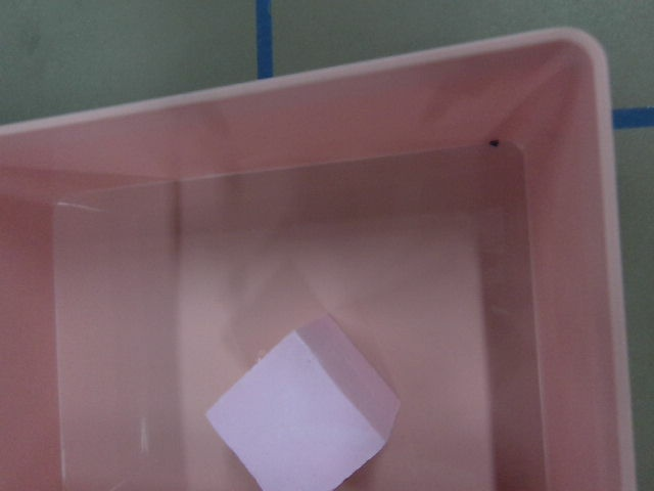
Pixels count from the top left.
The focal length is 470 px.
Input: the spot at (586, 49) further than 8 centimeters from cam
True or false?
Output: True.
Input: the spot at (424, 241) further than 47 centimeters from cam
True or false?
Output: False.
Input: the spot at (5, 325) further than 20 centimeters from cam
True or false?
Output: True.
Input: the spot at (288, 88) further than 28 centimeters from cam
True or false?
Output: False.
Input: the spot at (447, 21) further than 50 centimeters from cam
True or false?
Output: False.
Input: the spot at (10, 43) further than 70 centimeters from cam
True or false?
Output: False.
